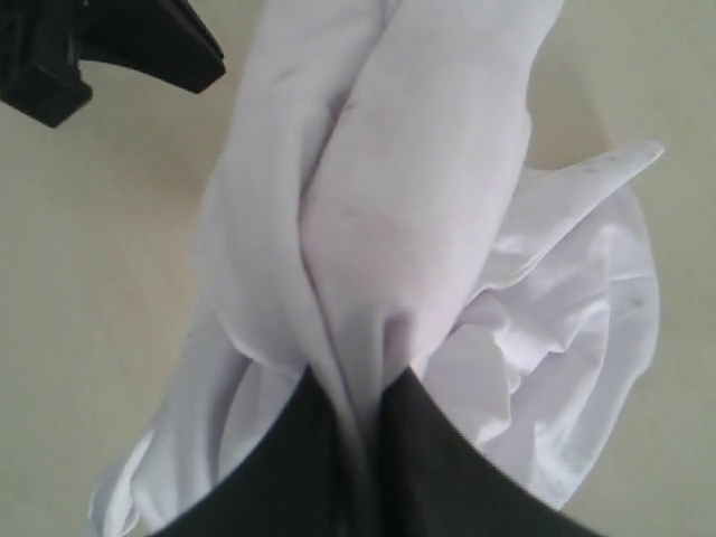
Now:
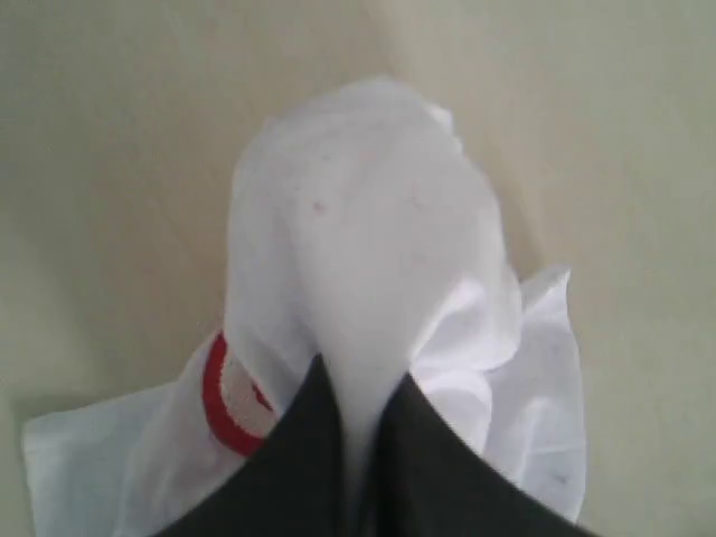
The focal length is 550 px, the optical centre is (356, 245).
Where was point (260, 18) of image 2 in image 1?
[240, 75]
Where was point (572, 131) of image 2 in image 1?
[546, 163]
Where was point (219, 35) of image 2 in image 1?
[204, 92]
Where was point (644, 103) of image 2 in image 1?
[621, 133]
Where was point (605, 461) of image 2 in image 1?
[598, 499]
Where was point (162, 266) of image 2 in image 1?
[147, 301]
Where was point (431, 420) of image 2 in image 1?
on the gripper
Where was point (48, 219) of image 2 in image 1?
[47, 260]
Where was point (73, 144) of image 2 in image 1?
[72, 193]
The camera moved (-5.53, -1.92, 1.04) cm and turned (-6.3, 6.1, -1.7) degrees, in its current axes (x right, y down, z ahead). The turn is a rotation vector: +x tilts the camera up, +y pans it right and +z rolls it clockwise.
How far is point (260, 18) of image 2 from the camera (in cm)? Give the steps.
Same point in image 1: (240, 75)
Lens distortion: small
Corrected for the turn = (240, 75) rotated by (6.3, -6.1, 1.7) degrees = (177, -5)
Parallax in x = 177 - 260 = -83 px
Pixels from centre = 177 - 356 = -179 px
Depth = (focal length × move right - pixels from centre × move ahead) / parallax = (550 × (-5.53) - (-179) × 1.04) / (-83) = (-3041.5 - (-186.16)) / (-83) = -2855.34 / (-83) = 34.4 cm
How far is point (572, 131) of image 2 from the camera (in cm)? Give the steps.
Same point in image 1: (546, 163)
Lens distortion: small
Corrected for the turn = (546, 163) rotated by (6.3, -6.1, 1.7) degrees = (489, 108)
Parallax in x = 489 - 572 = -83 px
Pixels from centre = 489 - 356 = 133 px
Depth = (focal length × move right - pixels from centre × move ahead) / parallax = (550 × (-5.53) - 133 × 1.04) / (-83) = (-3041.5 - 138.32) / (-83) = -3179.82 / (-83) = 38.3 cm
